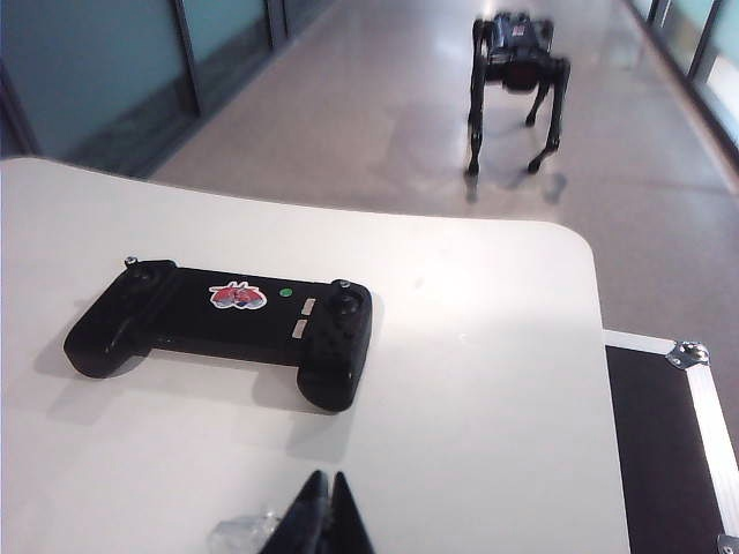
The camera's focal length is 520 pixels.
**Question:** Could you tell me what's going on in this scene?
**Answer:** A black handheld controller lies on a white table, with the dark tips of a gripper reaching in from the bottom of the view. Beyond the table, a four-legged robot stands on the smooth floor of a corridor lined with glass panels. Part of a black case with silvery edges shows beside the table.

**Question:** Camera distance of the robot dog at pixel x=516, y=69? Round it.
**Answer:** 1.7 meters

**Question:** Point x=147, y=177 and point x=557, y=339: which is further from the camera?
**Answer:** point x=147, y=177

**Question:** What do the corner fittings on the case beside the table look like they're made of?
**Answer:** They look like shiny metal.

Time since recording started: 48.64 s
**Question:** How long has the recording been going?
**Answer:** The recording has been going for 48.64 s.

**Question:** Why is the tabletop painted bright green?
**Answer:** The tabletop isn't green; it's white.

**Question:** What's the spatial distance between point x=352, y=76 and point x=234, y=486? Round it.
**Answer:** 2.8 meters

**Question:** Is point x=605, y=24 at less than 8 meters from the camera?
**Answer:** yes

